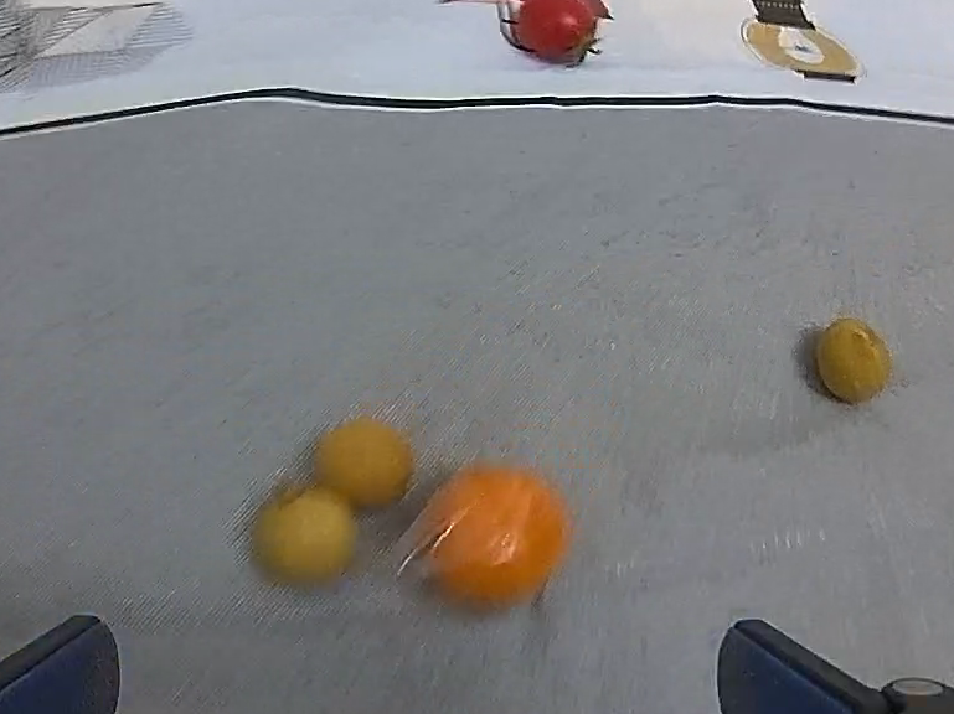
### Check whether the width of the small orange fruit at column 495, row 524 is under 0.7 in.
Nope.

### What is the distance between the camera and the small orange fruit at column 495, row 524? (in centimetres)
22.2 cm.

